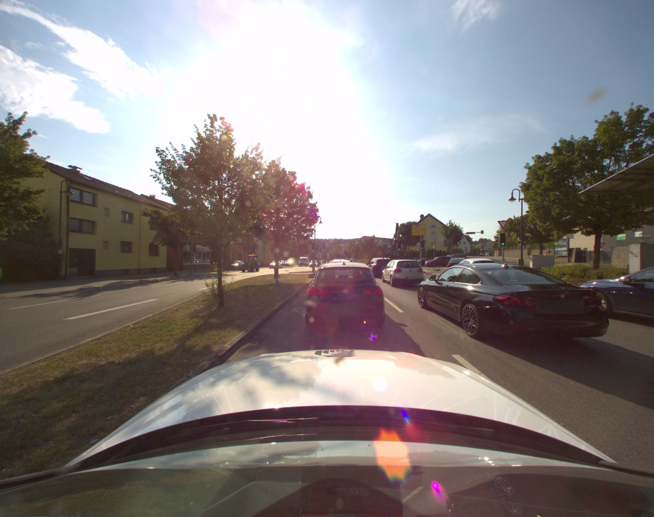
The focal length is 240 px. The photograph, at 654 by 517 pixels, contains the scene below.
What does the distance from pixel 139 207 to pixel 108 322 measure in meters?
23.5

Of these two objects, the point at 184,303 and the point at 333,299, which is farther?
the point at 184,303

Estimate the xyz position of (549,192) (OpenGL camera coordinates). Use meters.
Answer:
(11.65, 3.38, -13.09)

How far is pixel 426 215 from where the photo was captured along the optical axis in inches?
2721

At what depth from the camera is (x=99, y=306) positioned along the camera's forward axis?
27.4 feet

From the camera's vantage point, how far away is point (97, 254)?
19.9 meters

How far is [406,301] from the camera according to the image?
28.3 ft

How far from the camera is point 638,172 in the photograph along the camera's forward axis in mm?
8989

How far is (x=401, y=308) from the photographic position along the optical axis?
7466 millimetres

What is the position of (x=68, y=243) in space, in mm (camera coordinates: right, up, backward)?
(-18902, 984, -17570)

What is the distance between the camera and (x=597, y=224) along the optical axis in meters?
12.9

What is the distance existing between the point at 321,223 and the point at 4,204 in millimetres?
23976

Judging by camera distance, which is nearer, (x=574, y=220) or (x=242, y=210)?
(x=242, y=210)

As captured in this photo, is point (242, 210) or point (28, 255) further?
point (28, 255)

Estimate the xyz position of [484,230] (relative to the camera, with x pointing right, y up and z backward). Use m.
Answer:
(31.05, 5.25, -49.80)

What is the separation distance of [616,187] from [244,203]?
1452 centimetres

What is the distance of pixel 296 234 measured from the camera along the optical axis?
1651cm

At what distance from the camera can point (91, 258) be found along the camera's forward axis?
1965 centimetres

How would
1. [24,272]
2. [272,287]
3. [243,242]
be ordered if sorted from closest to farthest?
[272,287] → [24,272] → [243,242]

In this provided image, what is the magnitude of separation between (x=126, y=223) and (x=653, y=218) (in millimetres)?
35815

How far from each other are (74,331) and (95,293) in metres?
9.02

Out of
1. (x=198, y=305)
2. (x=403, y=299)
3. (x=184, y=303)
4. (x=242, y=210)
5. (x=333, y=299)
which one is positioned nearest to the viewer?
(x=333, y=299)

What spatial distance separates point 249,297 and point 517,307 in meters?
8.00
